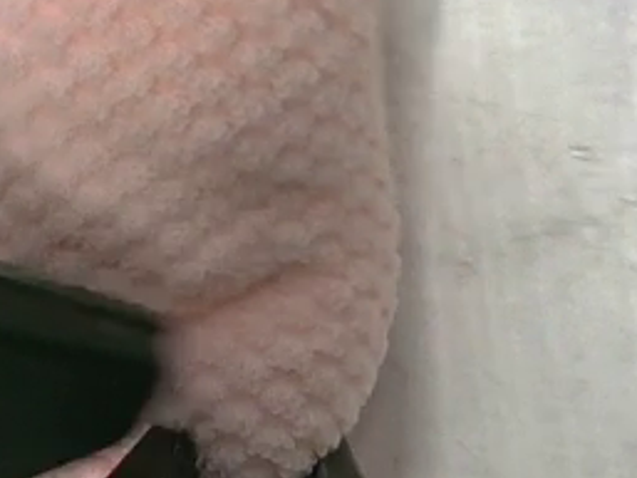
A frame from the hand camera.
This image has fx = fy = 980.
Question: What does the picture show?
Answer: A close-up of a pale pink, bumpy-textured cloth on a whitish surface, with dark gripper parts at the lower left and bottom edge.

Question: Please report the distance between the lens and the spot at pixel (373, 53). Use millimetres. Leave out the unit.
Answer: 122

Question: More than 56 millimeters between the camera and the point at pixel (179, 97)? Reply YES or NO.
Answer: YES

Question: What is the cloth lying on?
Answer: The cloth is on a pale, whitish surface with faint marks.

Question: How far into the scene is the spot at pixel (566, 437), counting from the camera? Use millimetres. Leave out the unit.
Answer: 158

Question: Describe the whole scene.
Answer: A soft pink fabric with a bumpy, waffle-like texture fills the left and middle of the view. A dark gripper part presses in from the lower left, with more dark parts at the bottom edge where the fabric bunches up. To the right is a bare, whitish surface with a few faint scuffs.

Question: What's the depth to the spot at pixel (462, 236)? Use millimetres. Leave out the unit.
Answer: 154

